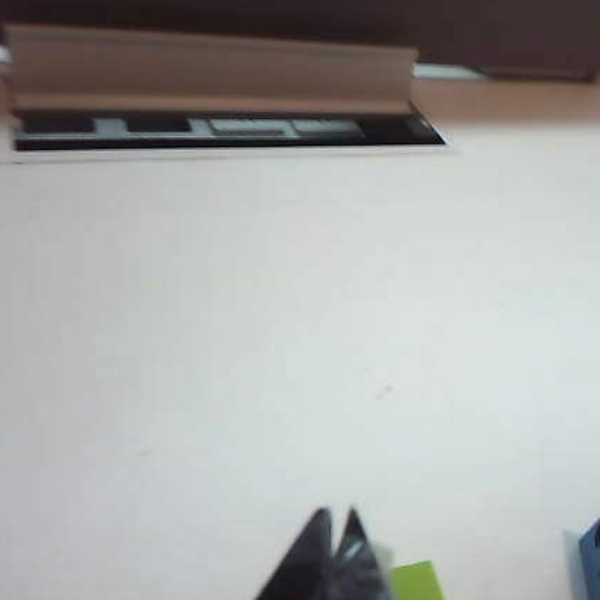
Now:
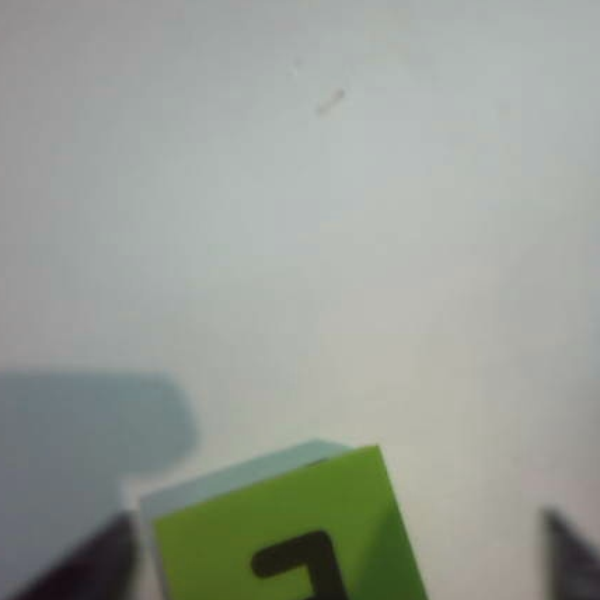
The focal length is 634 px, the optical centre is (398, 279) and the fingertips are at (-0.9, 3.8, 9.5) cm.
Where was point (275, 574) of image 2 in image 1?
out of view
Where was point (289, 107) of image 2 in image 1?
[360, 394]
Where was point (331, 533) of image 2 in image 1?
out of view
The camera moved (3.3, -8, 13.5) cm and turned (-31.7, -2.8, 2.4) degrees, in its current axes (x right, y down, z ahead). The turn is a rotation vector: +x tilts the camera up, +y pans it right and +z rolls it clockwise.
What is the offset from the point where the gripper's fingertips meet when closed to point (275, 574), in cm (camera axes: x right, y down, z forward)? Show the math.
In image 1: out of view, so can't triangulate
Depth by eye ≈ 13.6 cm
Right of the camera = (x − centre x) × depth ÷ focal length = (275 − 398) × 13.6 ÷ 634 = -2.6 cm
Down from the camera = (y − centre y) × depth ÷ focal length = (574 − 279) × 13.6 ÷ 634 = 6.3 cm
From the fingertips = (right, down, depth) − fingertips = (-2.6, 6.3, 13.6) − (-0.9, 3.8, 9.5) = (-1.7, 2.5, 4.1) cm
Between the fingers? no
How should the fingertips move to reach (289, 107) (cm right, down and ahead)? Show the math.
In image 1: (360, 394)
Lens distortion: small
Without the rotation = (360, 394) rotated by (31.7, 2.8, -2.4) degrees = (388, 31)
Disparity in x = 388 − 289 = 99 px
Pixels from centre = 388 − 398 = -10 px
Depth = (focal length × move right − pixels from centre × move ahead) ÷ disparity = (634 × 3.3 − (-10) × 13.5) ÷ 99 = (2092.2 − (-135)) ÷ 99 = 2227.2 ÷ 99 = 22.5 cm
Right of the camera = (x − centre x) × depth ÷ focal length = (289 − 398) × 22.5 ÷ 634 = -3.9 cm
Down from the camera = (y − centre y) × depth ÷ focal length = (107 − 279) × 22.5 ÷ 634 = -6.1 cm
From the fingertips = (right, down, depth) − fingertips = (-3.9, -6.1, 22.5) − (-0.9, 3.8, 9.5) = (-3.0, -9.9, 13.0) cm
Between the fingers? no
